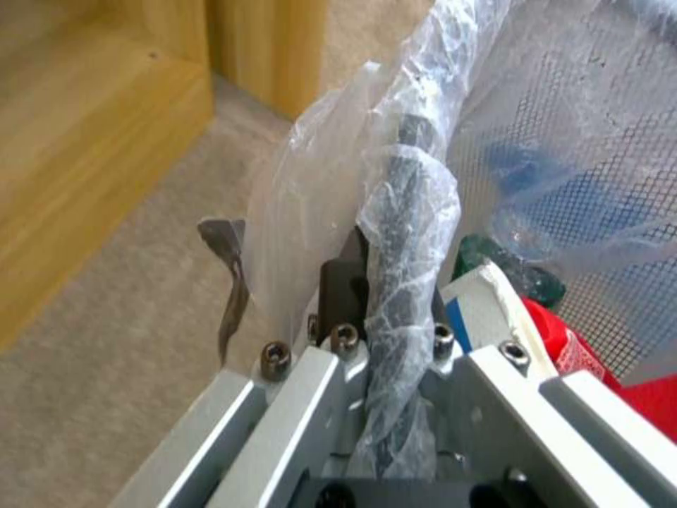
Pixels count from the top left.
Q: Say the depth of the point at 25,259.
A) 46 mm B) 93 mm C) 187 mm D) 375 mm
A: D)
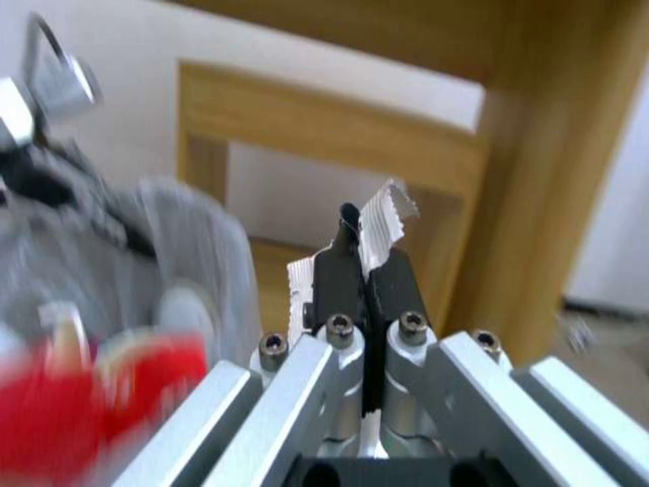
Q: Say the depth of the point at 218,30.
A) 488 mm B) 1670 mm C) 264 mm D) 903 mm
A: D)
